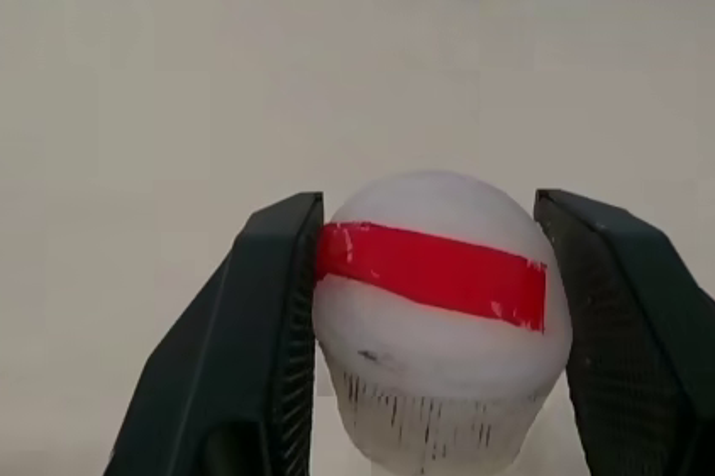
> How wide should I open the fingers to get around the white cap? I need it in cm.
3.0
